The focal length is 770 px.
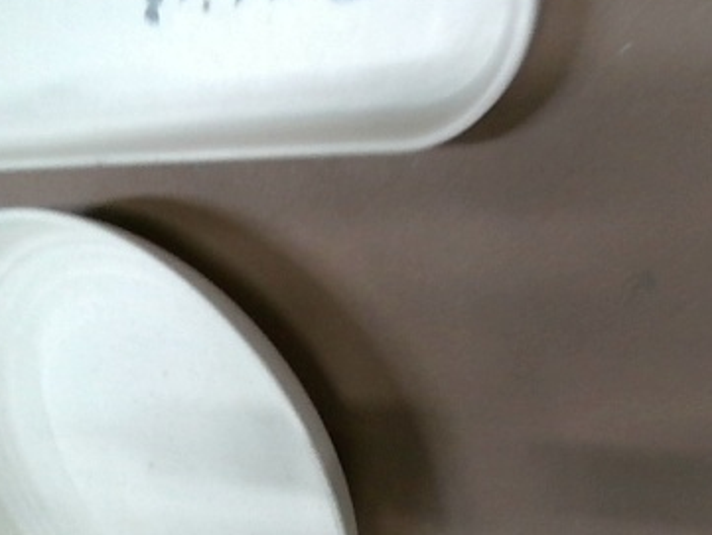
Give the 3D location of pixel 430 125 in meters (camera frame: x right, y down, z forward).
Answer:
(0.018, -0.033, 0.180)

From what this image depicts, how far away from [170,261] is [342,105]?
0.233 feet

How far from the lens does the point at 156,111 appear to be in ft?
0.74

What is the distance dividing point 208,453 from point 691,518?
157 millimetres

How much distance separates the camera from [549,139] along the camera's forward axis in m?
0.17

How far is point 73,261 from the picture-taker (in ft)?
0.85

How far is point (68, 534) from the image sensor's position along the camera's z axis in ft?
1.04

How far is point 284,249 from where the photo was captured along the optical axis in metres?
0.22

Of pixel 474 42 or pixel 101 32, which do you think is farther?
pixel 101 32

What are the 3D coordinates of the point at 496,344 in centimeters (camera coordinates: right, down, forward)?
(3.6, 2.0, 19.5)

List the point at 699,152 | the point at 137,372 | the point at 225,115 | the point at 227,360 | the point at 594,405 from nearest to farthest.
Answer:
the point at 699,152 < the point at 594,405 < the point at 225,115 < the point at 227,360 < the point at 137,372

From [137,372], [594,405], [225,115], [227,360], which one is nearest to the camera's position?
[594,405]

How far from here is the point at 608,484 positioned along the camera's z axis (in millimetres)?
189

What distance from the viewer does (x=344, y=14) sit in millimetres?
187

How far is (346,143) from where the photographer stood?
0.19 m

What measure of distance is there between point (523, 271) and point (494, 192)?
21mm

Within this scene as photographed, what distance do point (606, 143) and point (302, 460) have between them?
135 millimetres

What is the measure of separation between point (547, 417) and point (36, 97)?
184 mm

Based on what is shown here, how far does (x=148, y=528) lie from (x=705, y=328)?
22.2 cm

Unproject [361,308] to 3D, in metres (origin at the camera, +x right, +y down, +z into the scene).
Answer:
(0.002, 0.012, 0.214)

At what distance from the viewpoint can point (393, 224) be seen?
0.20 m

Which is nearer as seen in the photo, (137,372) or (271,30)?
(271,30)

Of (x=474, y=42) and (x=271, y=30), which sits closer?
(x=474, y=42)
